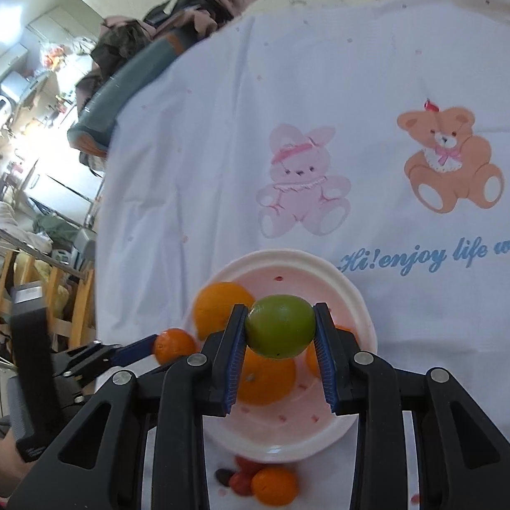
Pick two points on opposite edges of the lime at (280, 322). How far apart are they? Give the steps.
True span: about 2.8 cm
Opposite edges: (278, 294), (283, 359)
Span in the image = sqrt((283 - 278)^2 + (359 - 294)^2) = 65 px
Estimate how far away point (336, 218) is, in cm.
23.9
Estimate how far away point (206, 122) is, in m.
0.384
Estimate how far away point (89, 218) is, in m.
1.881
